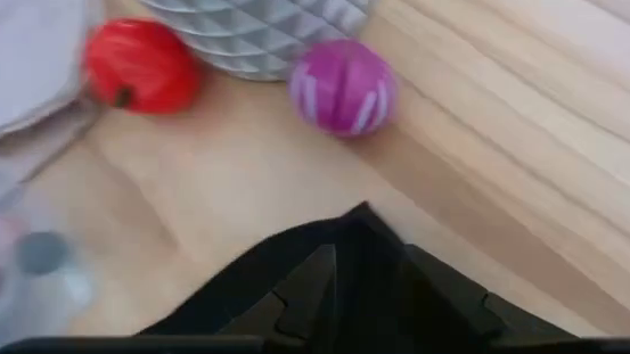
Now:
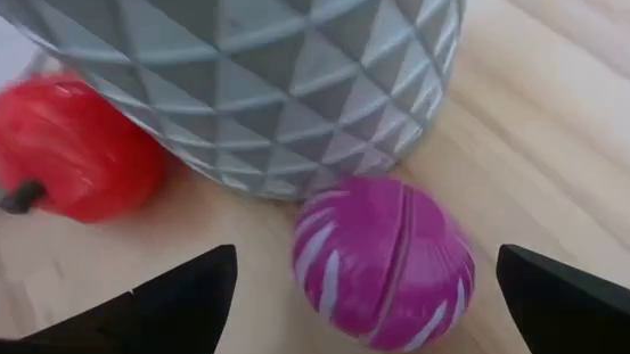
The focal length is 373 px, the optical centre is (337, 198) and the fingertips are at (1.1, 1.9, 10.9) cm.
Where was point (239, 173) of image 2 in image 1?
[250, 55]
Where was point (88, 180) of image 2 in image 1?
[157, 82]
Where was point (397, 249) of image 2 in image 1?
[345, 70]
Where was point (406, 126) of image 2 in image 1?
[348, 9]
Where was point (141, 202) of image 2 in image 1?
[190, 101]
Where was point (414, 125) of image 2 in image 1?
[354, 8]
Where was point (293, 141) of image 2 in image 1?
[278, 22]
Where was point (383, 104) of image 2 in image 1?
out of view
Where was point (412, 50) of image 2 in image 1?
out of view
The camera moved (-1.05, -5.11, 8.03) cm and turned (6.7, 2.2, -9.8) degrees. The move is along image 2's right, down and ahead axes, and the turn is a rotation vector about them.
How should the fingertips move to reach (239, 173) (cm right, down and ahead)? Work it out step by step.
In image 1: (250, 55)
Lens distortion: small
With the camera's turn undone = (250, 55) rotated by (-6.7, -2.2, 9.8) degrees = (260, 89)
Parallax in y = 89 − 173 = -84 px
Pixels from centre = 89 − 198 = -109 px
Depth = (focal length × move down − pixels from centre × move ahead) ÷ parallax = (373 × (-5.11) − (-109) × 8.03) ÷ (-84) = (-1906.03 − (-875.27)) ÷ (-84) = -1030.76 ÷ (-84) = 12.3 cm
Right of the camera = (x − centre x) × depth ÷ focal length = (239 − 337) × 12.3 ÷ 373 = -3.2 cm
Down from the camera = (y − centre y) × depth ÷ focal length = (173 − 198) × 12.3 ÷ 373 = -0.8 cm
From the fingertips = (right, down, depth) − fingertips = (-3.2, -0.8, 12.3) − (1.1, 1.9, 10.9) = (-4.3, -2.7, 1.4) cm
Between the fingers? no
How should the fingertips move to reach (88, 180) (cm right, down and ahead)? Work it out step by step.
In image 1: (157, 82)
Lens distortion: small
With the camera's turn undone = (157, 82) rotated by (-6.7, -2.2, 9.8) degrees = (164, 97)
Parallax in y = 97 − 180 = -83 px
Pixels from centre = 97 − 198 = -101 px
Depth = (focal length × move down − pixels from centre × move ahead) ÷ parallax = (373 × (-5.11) − (-101) × 8.03) ÷ (-83) = (-1906.03 − (-811.03)) ÷ (-83) = -1095 ÷ (-83) = 13.2 cm
Right of the camera = (x − centre x) × depth ÷ focal length = (88 − 337) × 13.2 ÷ 373 = -8.8 cm
Down from the camera = (y − centre y) × depth ÷ focal length = (180 − 198) × 13.2 ÷ 373 = -0.6 cm
From the fingertips = (right, down, depth) − fingertips = (-8.8, -0.6, 13.2) − (1.1, 1.9, 10.9) = (-9.9, -2.5, 2.3) cm
Between the fingers? no
